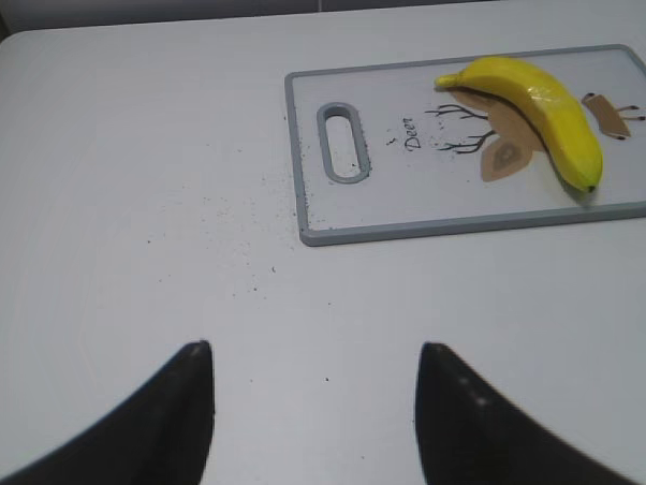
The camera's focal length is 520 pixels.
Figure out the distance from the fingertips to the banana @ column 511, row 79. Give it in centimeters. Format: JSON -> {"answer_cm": 43.8}
